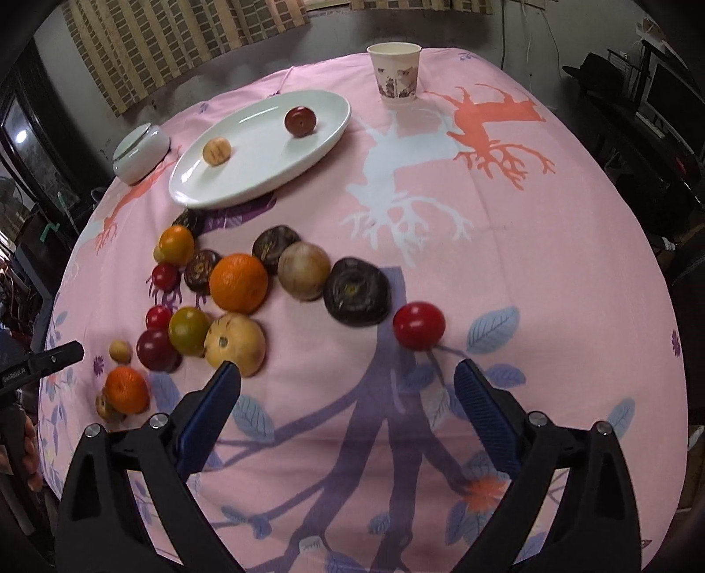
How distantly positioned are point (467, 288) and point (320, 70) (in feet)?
1.765

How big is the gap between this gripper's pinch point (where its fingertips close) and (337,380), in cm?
5.2

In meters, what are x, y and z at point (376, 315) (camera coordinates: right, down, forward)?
(0.018, 0.018, 0.175)

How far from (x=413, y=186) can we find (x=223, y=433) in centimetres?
26.4

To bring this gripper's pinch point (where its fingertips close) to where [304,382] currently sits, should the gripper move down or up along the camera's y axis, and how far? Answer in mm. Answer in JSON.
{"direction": "down", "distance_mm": 28}

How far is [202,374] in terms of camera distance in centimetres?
19.2

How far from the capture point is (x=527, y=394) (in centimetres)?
14.0

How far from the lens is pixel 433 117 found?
0.911 feet

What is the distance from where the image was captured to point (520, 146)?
222mm

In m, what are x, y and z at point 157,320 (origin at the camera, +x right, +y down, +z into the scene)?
(-0.178, 0.030, 0.205)

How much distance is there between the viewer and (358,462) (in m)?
0.146

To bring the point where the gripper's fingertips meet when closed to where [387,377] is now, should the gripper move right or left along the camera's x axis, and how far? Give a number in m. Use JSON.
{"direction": "right", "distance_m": 0.023}

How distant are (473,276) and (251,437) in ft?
0.654

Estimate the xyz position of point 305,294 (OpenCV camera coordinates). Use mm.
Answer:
(-31, 4, 190)

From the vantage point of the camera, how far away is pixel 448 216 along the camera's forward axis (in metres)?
0.210

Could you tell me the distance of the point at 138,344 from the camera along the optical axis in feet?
0.581

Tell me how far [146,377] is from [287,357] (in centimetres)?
16.2

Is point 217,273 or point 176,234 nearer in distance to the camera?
point 217,273

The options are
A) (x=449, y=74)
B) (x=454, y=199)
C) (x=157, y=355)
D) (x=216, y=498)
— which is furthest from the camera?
(x=449, y=74)

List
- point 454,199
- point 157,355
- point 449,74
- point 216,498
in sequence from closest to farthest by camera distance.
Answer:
point 216,498, point 157,355, point 454,199, point 449,74

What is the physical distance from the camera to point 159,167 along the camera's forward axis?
0.397m

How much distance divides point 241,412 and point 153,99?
1368 millimetres

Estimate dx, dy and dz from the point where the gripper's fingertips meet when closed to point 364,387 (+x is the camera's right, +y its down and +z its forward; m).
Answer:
(0.009, 0.028, 0.039)

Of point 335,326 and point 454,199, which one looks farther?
point 454,199

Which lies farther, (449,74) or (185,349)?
(449,74)

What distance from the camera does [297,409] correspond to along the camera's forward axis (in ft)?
0.555

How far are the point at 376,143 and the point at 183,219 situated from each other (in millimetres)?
234
